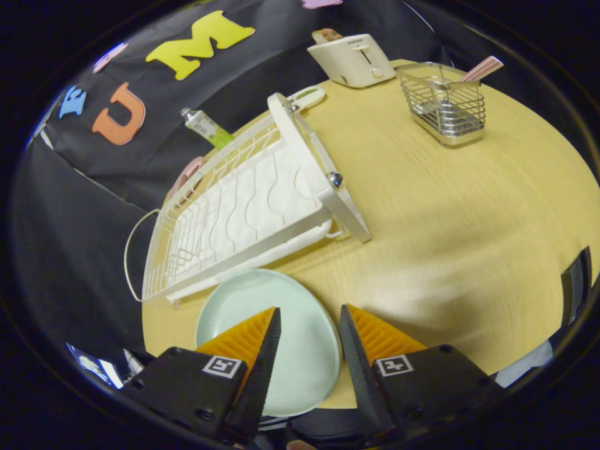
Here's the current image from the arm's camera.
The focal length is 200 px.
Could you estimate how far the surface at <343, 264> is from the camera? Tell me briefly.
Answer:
It's roughly 173 mm from the lens.
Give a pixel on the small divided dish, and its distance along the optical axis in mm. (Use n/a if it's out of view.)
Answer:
n/a
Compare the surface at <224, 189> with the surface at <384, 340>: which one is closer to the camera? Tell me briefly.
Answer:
The closer one is the surface at <384, 340>.
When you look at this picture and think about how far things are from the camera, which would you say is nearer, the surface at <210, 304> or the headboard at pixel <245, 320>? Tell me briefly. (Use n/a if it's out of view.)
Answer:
n/a
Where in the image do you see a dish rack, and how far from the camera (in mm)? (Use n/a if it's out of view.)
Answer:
<244, 206>, 306 mm
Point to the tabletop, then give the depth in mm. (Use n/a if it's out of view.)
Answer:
<469, 206>, 131 mm
